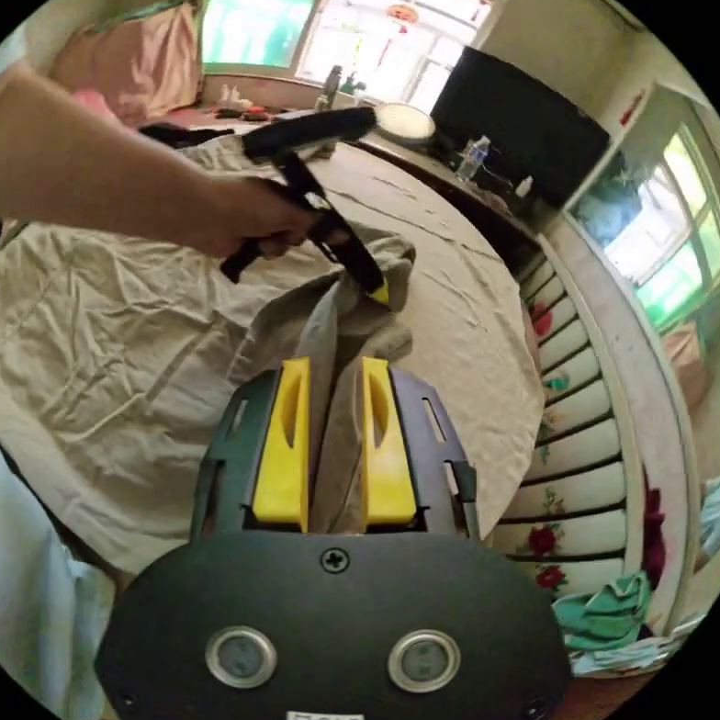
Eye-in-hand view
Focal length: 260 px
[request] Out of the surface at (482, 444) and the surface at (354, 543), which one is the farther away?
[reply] the surface at (482, 444)
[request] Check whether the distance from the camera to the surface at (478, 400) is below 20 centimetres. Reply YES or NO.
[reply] NO
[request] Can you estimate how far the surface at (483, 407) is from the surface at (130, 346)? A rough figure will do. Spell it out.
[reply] forty-nine centimetres
